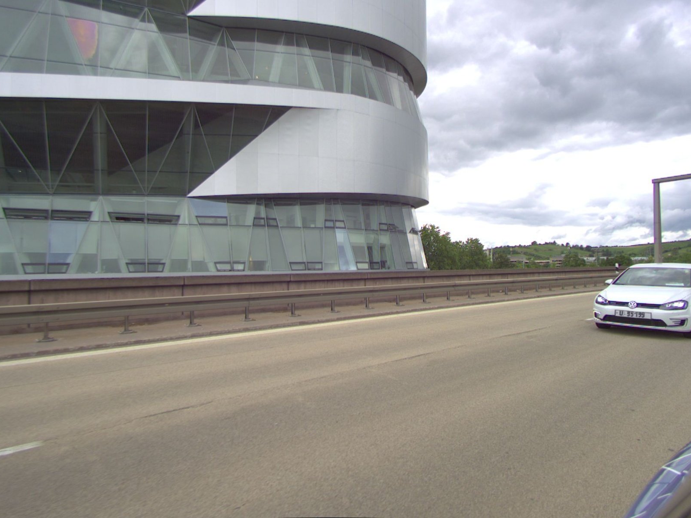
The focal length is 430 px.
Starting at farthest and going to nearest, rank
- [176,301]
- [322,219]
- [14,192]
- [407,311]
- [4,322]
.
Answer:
[322,219], [14,192], [407,311], [176,301], [4,322]

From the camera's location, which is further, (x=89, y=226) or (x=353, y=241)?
(x=353, y=241)

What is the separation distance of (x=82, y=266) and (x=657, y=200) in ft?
139

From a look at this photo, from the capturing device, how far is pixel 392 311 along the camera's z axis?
12080 millimetres

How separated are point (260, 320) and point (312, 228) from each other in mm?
26915

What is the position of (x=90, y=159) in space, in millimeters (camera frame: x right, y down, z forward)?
(-17804, -6696, 29265)

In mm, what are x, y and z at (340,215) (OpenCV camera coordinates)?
(-443, -3692, 38015)

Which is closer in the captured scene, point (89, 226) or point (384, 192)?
point (89, 226)

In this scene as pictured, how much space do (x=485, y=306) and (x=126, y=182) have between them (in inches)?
1095

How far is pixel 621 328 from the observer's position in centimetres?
942

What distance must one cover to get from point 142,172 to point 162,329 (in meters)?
26.4

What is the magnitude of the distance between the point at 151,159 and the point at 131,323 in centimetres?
2564

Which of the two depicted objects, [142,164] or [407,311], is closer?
[407,311]

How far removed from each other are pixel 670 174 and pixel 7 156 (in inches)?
1840

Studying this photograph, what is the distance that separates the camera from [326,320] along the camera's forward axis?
10375 millimetres

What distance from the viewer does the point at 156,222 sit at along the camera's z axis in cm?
3159

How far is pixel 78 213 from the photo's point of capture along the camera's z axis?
35.4 m

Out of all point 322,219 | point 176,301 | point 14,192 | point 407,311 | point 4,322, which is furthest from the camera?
point 322,219

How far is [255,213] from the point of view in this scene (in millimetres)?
34758

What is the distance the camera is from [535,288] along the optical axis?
20.4 metres

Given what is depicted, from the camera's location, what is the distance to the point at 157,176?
1254 inches

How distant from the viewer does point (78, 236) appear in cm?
2903

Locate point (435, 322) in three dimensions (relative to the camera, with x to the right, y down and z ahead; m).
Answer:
(2.10, 1.42, 10.06)
